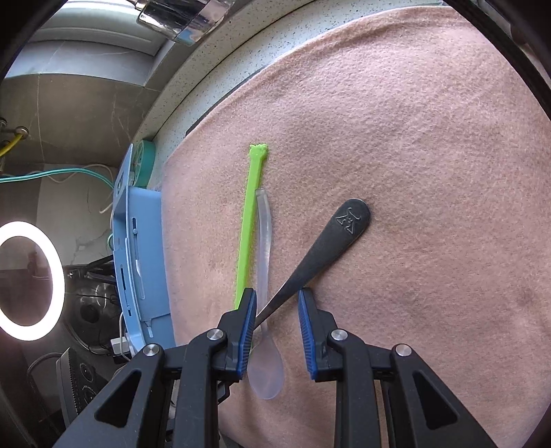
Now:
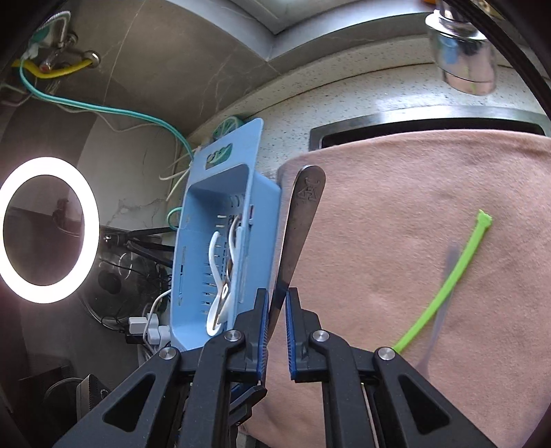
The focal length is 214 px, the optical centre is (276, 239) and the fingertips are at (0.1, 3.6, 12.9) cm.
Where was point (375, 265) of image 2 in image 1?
[208, 241]
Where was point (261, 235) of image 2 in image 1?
[148, 240]
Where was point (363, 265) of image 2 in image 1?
[201, 244]
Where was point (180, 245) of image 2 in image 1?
[117, 265]
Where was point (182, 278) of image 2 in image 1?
[126, 292]
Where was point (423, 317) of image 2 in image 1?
[239, 281]
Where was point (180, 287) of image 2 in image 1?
[127, 301]
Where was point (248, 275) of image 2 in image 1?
[142, 276]
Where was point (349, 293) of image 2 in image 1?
[199, 273]
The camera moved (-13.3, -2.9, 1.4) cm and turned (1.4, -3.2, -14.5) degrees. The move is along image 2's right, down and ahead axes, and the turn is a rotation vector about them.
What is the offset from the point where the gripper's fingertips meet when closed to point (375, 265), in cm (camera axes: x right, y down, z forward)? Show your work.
Match in image 1: (208, 241)
Lens distortion: too large to triangulate
Depth by eye ≈ 16.7 cm
Right of the camera ≈ 8.4 cm
Down from the camera ≈ 2.2 cm
Offset = (right, down, depth) − fingertips = (8.4, 2.2, 16.7) − (0.1, 3.6, 12.9) = (8.3, -1.4, 3.8) cm
Between the fingers? no
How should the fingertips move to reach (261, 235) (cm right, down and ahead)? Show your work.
Match in image 1: (148, 240)
Lens distortion: too large to triangulate
Depth by eye ≈ 23.8 cm
Right of the camera = (x − centre x) × depth ÷ focal length = (261 − 276) × 23.8 ÷ 214 = -1.7 cm
Down from the camera = (y − centre y) × depth ÷ focal length = (235 − 239) × 23.8 ÷ 214 = -0.4 cm
Offset = (right, down, depth) − fingertips = (-1.7, -0.4, 23.8) − (0.1, 3.6, 12.9) = (-1.8, -4.0, 10.9) cm
Between the fingers? no
